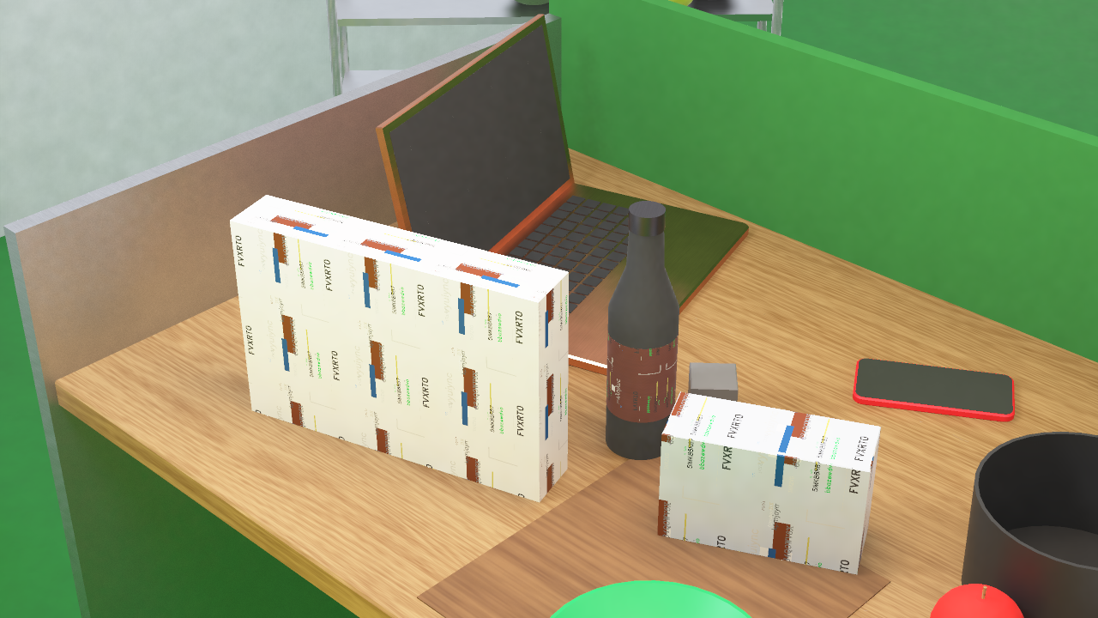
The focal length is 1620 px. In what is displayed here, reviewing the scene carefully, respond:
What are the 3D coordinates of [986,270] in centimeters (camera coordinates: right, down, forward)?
(43.0, -3.8, 159.9)

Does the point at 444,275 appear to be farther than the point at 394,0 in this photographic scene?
No

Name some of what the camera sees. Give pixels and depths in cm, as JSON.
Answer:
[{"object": "laptop", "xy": [524, 189], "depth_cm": 175.0}, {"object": "bottle", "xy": [642, 341], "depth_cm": 135.2}]

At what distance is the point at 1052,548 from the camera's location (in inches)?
51.58

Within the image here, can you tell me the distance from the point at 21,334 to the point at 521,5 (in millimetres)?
1238

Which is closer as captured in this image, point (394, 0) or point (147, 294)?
point (147, 294)

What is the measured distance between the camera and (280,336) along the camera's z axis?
1.417 metres

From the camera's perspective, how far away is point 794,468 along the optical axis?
1.252 m

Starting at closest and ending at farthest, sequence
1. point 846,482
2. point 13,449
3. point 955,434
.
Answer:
point 846,482 → point 955,434 → point 13,449

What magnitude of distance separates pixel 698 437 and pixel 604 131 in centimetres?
70.1

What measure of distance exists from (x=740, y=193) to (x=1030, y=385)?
41.1cm

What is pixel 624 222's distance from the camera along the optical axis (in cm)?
176.3

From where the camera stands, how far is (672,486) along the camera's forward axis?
1298 millimetres

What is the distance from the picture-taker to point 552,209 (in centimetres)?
179.1

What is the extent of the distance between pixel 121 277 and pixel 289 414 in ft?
0.742

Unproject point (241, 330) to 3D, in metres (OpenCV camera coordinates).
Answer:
(-0.303, 0.022, 1.600)

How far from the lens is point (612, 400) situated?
1.401 metres

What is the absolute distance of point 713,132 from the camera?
177.9 centimetres
